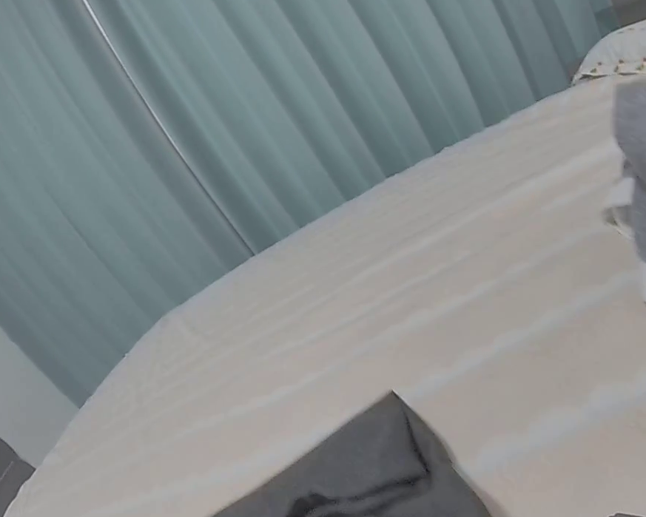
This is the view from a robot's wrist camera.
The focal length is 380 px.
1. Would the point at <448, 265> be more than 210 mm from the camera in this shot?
yes
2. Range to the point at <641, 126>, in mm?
around 160 mm
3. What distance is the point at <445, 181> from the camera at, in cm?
around 62.2 cm
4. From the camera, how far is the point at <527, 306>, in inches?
around 8.9 in
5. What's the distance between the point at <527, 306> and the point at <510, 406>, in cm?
around 8.4 cm
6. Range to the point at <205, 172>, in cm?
around 144.2 cm
